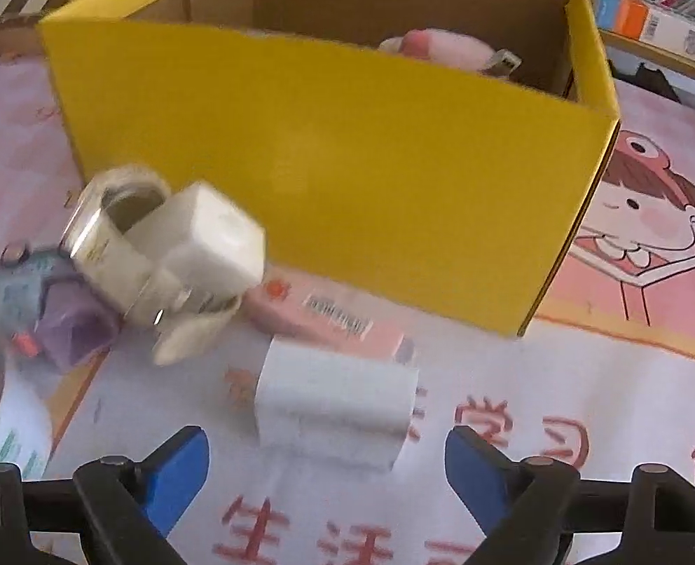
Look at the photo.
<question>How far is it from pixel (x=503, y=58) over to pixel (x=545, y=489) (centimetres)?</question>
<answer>The distance is about 23.3 centimetres.</answer>
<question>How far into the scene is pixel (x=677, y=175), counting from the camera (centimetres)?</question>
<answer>Around 34.5 centimetres.</answer>
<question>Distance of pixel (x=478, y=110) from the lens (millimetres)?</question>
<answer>Pixel (x=478, y=110) sits about 158 millimetres away.</answer>
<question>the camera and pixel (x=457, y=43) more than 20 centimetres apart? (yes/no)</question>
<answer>yes</answer>
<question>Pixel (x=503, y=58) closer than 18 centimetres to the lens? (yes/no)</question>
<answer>no</answer>
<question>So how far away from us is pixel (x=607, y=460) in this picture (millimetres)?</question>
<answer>Estimated at 194 millimetres.</answer>
